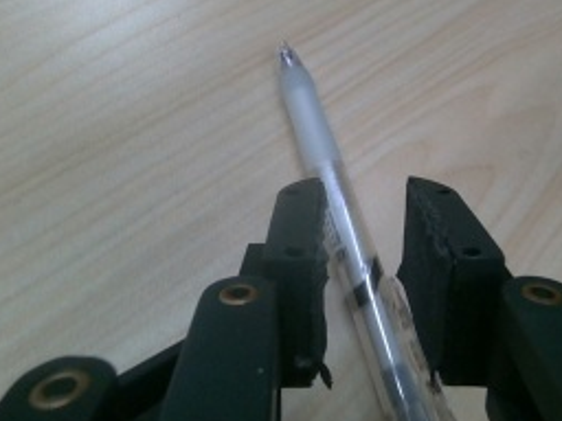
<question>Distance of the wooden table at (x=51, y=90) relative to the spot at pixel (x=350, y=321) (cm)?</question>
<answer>12.2 centimeters</answer>
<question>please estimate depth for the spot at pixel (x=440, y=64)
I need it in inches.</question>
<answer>7.0 inches</answer>
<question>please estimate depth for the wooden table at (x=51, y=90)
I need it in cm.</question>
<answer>16.2 centimeters</answer>
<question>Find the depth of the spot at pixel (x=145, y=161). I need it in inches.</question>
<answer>5.9 inches</answer>
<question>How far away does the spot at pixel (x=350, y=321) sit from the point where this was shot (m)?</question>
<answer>0.127 meters</answer>
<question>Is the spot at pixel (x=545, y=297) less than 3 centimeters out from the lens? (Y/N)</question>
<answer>N</answer>
